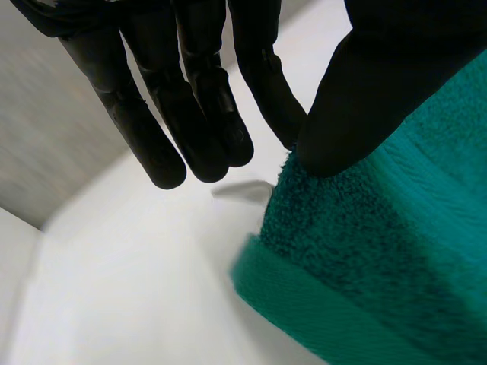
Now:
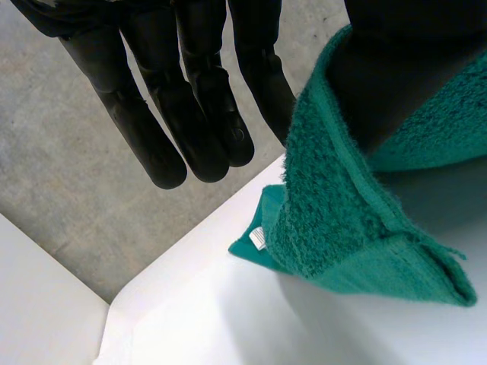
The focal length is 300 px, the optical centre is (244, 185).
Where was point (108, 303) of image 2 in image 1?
[37, 228]
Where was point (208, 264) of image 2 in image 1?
[129, 194]
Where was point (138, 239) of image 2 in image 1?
[62, 167]
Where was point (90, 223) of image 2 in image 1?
[6, 151]
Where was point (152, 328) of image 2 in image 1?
[77, 252]
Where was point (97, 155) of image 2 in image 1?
[0, 78]
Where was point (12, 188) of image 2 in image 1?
out of view
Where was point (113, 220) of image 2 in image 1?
[33, 149]
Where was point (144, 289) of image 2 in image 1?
[72, 216]
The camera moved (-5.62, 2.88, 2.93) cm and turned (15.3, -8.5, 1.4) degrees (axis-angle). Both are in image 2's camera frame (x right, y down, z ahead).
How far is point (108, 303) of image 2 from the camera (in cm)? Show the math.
In image 1: (37, 228)
Lens distortion: small
Without the rotation = (37, 228) rotated by (-15.3, 8.5, -1.4) degrees = (87, 312)
Shift in x = 87 − 108 = -21 px
Pixels from centre = 87 − 244 = -157 px
Depth = (focal length × move right − pixels from centre × move ahead) / shift = (300 × (-5.62) − (-157) × 2.93) / (-21) = (-1686 − (-460.01)) / (-21) = -1225.99 / (-21) = 58.4 cm
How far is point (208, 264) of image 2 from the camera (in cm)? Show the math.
In image 1: (129, 194)
Lens distortion: small
Without the rotation = (129, 194) rotated by (-15.3, 8.5, -1.4) degrees = (175, 277)
Shift in x = 175 − 208 = -33 px
Pixels from centre = 175 − 244 = -69 px
Depth = (focal length × move right − pixels from centre × move ahead) / shift = (300 × (-5.62) − (-69) × 2.93) / (-33) = (-1686 − (-202.17)) / (-33) = -1483.83 / (-33) = 45.0 cm
